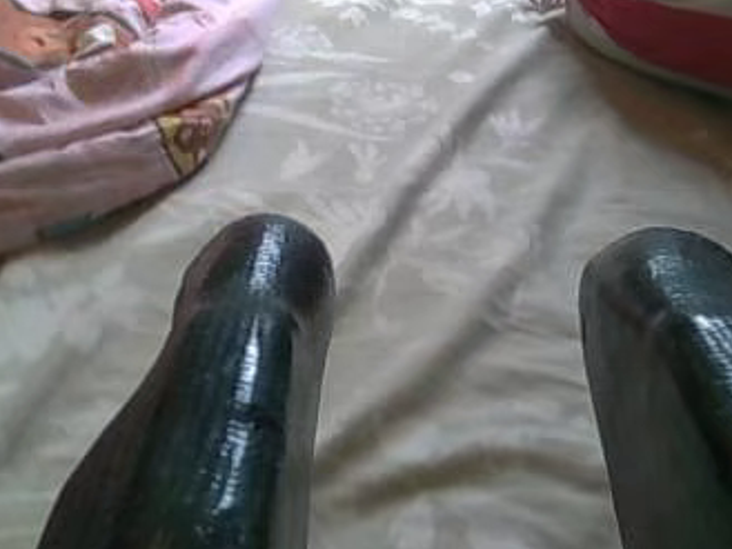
(1) Along the viewing direction, how far away is point (695, 92)? Give it in centimeters.
Solution: 75.2 centimetres
(2) Distance of point (161, 58) from the lens? Give it in centimeters.
Solution: 57.5 centimetres
(3) What distance separates point (292, 243) from the camera? Give it in centimeters.
Solution: 9.7 centimetres
(4) Estimate depth: point (646, 54). Give it in centimeters.
Solution: 72.8 centimetres
(5) Compute the depth of point (448, 443) in camera coordinates. Give it in centimeters.
Solution: 43.8 centimetres
(6) closer one? point (515, 343) / point (239, 118)
Solution: point (515, 343)
